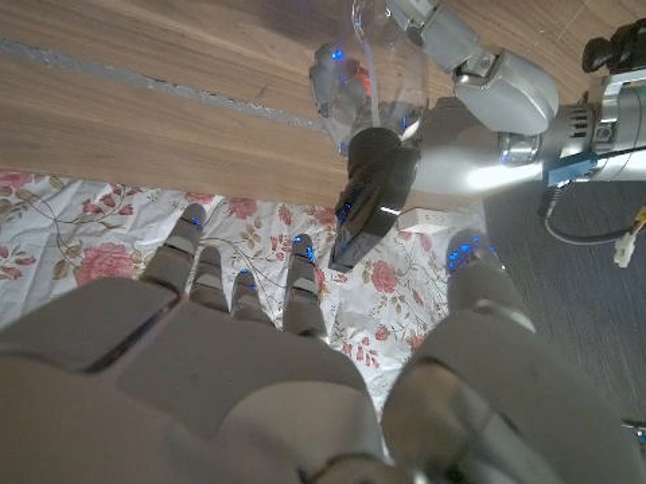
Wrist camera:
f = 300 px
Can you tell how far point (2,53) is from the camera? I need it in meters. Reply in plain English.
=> The distance from the camera to point (2,53) is 0.266 meters.
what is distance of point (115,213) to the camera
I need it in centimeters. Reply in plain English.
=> In this image, the depth of point (115,213) is roughly 50.2 centimeters.
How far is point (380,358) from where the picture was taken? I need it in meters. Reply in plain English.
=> From the viewpoint of this photo, point (380,358) is 0.674 meters away.
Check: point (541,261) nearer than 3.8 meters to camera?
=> Yep
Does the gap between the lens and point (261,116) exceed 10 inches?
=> Yep
